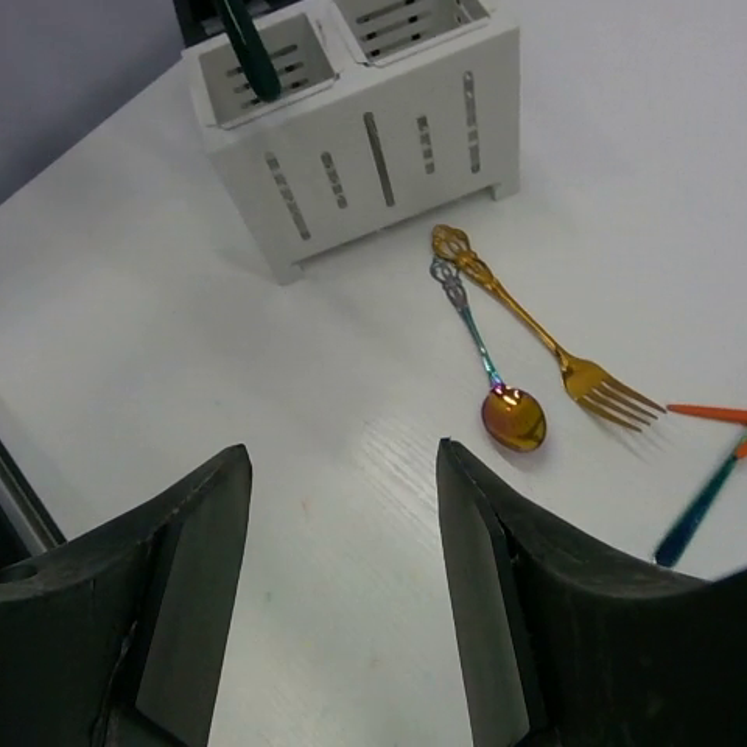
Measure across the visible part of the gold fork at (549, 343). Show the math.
Actual span ~ 18.6 cm
Edges: (433, 240), (643, 426)
Span in the image = sqrt((643 - 433)**2 + (426 - 240)**2) = 281 px
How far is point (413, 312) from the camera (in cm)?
41.8
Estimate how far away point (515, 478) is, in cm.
35.3
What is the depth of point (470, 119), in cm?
37.7
